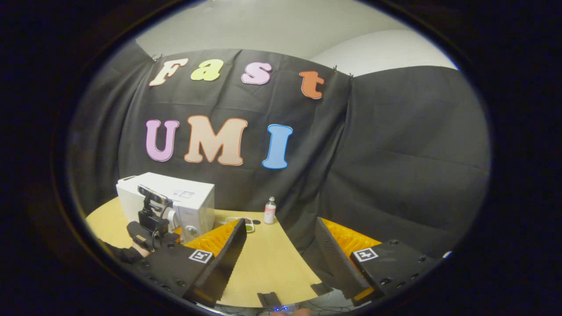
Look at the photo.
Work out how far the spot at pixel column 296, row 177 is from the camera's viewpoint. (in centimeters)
93.3

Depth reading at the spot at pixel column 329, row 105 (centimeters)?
92.4

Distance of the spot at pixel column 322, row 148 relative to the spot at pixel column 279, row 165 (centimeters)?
34.5

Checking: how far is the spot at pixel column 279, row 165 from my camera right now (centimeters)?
89.4

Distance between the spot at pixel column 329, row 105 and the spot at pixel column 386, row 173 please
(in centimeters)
66.4

